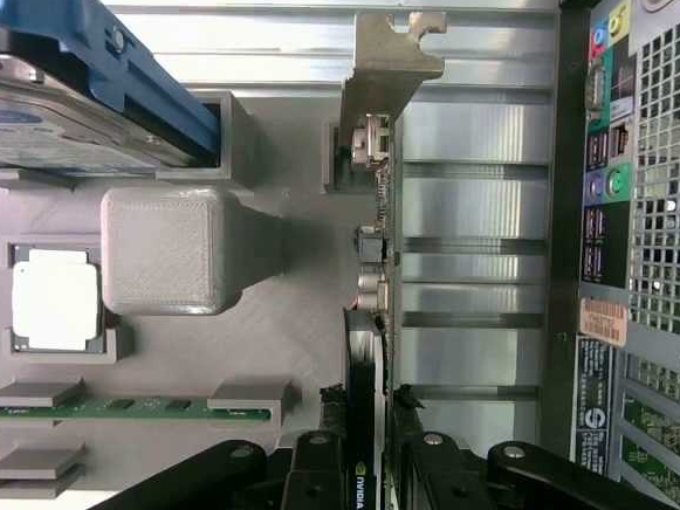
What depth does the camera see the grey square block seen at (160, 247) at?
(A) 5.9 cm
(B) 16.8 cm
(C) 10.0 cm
(C)

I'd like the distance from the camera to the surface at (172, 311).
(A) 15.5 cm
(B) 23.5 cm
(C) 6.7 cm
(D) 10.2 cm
(D)

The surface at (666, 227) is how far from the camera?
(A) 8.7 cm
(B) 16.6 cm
(B)

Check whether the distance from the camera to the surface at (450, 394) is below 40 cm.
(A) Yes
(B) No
(A)

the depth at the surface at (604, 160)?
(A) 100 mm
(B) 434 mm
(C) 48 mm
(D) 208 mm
(D)

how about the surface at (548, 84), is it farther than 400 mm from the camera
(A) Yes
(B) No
(B)

